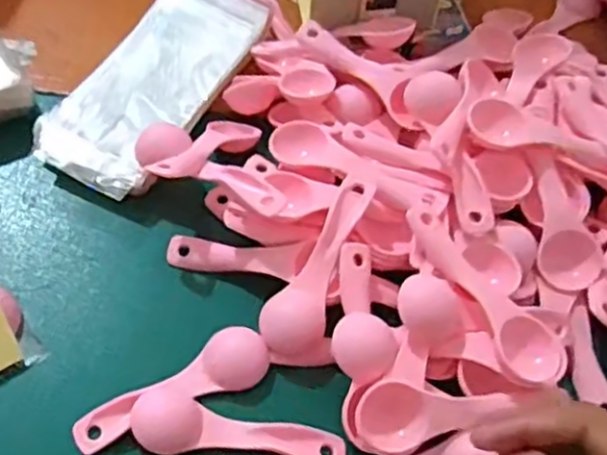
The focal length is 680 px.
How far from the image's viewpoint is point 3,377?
0.356 m

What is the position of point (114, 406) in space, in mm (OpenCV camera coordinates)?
(-101, 95, 354)

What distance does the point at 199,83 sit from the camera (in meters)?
0.471

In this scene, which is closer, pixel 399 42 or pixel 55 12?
pixel 399 42

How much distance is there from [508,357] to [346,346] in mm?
85

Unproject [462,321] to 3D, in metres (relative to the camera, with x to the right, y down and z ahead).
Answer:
(0.085, 0.052, 0.382)

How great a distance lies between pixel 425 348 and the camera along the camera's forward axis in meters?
0.375

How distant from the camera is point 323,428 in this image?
37.6cm

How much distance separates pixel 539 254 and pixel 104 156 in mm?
283

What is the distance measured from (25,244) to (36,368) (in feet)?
0.274

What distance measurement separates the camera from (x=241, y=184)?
403mm

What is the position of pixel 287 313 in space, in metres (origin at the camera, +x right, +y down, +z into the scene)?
(-0.010, 0.049, 0.391)

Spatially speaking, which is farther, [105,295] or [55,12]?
[55,12]

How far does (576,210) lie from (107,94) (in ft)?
1.014

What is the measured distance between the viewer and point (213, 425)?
0.357m

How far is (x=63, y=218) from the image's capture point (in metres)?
0.428

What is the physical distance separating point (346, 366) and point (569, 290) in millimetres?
149

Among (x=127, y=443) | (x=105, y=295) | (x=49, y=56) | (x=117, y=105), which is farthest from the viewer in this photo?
(x=49, y=56)

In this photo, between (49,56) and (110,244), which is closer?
(110,244)

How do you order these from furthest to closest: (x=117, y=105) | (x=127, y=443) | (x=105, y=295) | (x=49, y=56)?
(x=49, y=56) > (x=117, y=105) > (x=105, y=295) > (x=127, y=443)

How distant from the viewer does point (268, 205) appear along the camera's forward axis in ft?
1.298

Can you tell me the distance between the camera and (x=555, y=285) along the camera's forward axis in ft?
1.388

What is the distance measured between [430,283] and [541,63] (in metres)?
0.189
